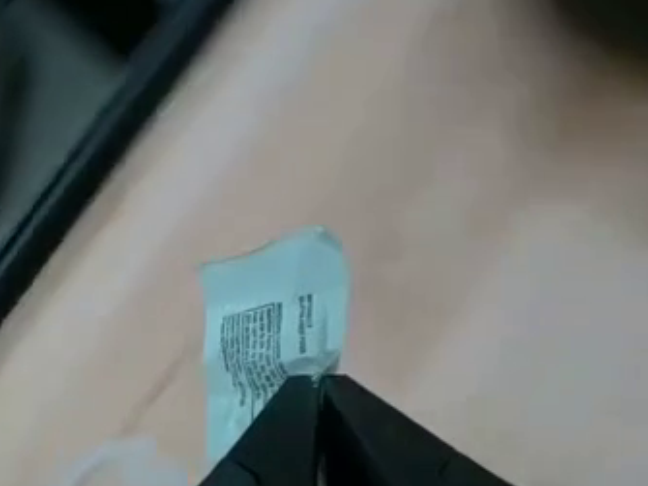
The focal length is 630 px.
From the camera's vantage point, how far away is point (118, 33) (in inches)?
62.31

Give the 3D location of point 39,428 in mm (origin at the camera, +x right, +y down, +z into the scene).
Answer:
(-141, 92, 292)

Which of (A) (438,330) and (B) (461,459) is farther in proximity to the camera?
(A) (438,330)

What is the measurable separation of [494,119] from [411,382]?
112 millimetres

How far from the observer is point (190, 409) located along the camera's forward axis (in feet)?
0.863

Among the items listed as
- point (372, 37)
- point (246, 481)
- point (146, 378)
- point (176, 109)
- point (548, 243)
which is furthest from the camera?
point (176, 109)

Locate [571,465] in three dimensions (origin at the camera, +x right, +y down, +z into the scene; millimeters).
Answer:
(77, 70, 201)

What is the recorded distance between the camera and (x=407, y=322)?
0.795 ft

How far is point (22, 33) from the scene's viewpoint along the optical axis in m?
1.988

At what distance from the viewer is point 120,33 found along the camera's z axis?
1585 millimetres

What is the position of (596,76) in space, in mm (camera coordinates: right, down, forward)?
(103, -63, 254)

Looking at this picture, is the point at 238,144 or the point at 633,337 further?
the point at 238,144

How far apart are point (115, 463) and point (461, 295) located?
0.166 metres

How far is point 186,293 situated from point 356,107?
0.382ft

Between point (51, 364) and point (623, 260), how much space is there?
0.260 m

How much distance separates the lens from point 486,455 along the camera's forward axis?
21.2cm

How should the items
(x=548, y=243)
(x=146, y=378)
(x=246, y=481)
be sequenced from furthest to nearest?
1. (x=146, y=378)
2. (x=548, y=243)
3. (x=246, y=481)

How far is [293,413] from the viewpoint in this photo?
0.087 m

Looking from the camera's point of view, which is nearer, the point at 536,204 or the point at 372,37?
the point at 536,204

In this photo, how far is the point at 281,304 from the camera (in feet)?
0.385

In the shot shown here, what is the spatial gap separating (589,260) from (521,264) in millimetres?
22

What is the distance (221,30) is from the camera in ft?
1.165

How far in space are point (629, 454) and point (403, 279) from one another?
96mm
